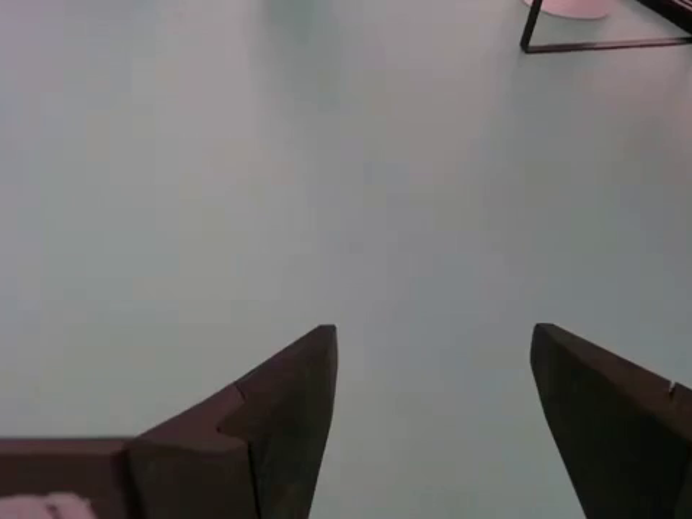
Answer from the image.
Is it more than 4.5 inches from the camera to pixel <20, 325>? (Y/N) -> Y
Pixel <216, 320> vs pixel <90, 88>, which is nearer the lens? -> Pixel <216, 320>
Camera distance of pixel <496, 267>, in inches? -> 8.4 inches
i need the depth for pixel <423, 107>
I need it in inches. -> 11.9 inches
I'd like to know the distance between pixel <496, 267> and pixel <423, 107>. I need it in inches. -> 5.4 inches
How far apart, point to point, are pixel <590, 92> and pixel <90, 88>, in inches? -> 13.3 inches
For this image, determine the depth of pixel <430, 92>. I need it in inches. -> 12.5 inches
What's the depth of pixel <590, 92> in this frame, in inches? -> 13.0 inches
